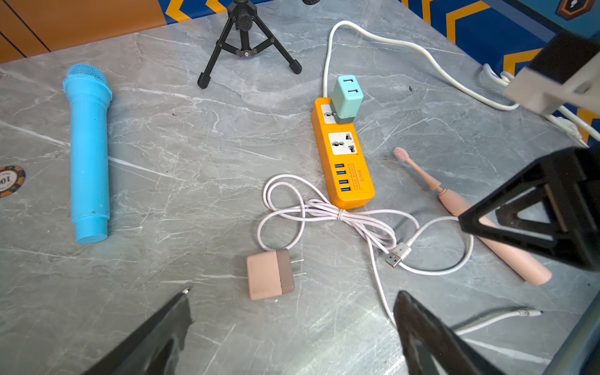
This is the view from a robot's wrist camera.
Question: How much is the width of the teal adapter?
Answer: Looks like 1.6 inches.

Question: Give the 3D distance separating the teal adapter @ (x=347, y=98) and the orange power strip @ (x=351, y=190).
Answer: ~4.2 inches

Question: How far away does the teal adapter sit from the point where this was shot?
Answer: It's 10.3 inches away.

